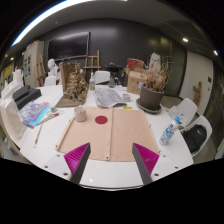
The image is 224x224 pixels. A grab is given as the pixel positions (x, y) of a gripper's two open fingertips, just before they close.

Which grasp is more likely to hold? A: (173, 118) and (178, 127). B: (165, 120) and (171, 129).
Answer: A

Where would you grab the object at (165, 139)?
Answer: [[172, 118], [178, 127]]

